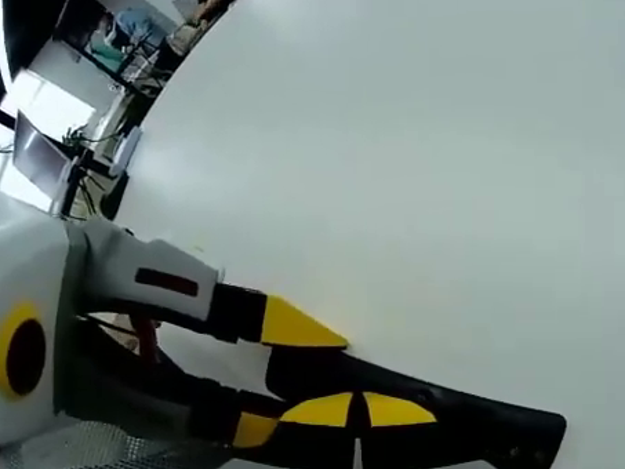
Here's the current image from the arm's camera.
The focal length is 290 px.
How far from the camera would you say the spot at 542,277 is? Reply in plain English. -> Approximately 9.9 cm.
Roughly how far is the spot at 247,72 from the spot at 509,192 in the actual scene? Reply in plain English. -> Approximately 34.5 cm.
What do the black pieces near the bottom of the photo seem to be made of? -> They look like they are made of plastic or rubber.
What's the distance to the spot at 509,192 from the camera position? Reply in plain English. -> It's 12.1 cm away.
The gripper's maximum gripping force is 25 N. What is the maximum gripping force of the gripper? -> The gripper's maximum gripping force is 25 N.
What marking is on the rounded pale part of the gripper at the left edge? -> It has a dark oval with a yellow ring around it.
i need the depth for the spot near 501,433
Reply in plain English. -> Approximately 7.7 cm.
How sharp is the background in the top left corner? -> Somewhat blurry and low in detail.
